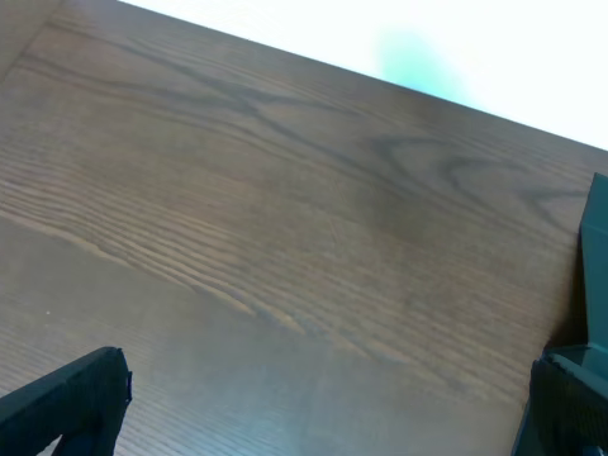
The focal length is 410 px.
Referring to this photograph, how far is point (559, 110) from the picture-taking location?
1.597 feet

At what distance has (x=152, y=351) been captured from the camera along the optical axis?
0.461m

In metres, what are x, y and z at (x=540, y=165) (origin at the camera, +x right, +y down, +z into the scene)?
(0.307, -0.082, 0.512)

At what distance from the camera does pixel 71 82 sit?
0.590 meters

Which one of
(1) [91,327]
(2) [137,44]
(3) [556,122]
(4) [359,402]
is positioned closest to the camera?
(4) [359,402]

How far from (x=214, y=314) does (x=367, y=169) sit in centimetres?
25.7

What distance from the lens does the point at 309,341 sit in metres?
0.455

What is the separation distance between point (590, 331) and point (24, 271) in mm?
620

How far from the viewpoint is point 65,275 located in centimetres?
49.5

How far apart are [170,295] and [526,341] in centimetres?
40.5

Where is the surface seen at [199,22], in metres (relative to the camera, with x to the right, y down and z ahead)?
(-0.153, -0.304, 0.616)

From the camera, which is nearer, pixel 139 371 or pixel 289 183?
pixel 139 371

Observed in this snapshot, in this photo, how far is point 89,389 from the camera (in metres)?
0.084

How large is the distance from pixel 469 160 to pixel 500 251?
125 mm

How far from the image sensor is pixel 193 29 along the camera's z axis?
613 mm

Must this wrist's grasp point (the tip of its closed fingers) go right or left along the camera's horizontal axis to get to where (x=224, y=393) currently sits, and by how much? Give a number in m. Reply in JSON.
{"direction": "left", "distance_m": 0.089}

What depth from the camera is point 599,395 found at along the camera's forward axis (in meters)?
0.068

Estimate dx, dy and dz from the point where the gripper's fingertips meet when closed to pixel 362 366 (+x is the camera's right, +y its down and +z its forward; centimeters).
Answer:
(5.9, 11.7, 34.8)

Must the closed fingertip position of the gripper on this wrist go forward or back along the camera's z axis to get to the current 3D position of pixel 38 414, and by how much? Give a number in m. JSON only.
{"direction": "back", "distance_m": 0.024}

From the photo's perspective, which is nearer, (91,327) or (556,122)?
(91,327)

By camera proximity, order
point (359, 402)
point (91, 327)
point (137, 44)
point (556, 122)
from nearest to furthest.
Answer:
point (359, 402) < point (91, 327) < point (556, 122) < point (137, 44)

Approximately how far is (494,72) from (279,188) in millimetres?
295

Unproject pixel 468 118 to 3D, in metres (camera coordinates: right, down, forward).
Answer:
(0.222, -0.148, 0.540)

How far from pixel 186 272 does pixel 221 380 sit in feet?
0.420

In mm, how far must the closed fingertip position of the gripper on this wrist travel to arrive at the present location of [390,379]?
376

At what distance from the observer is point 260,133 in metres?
0.548

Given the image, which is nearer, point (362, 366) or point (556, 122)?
point (362, 366)
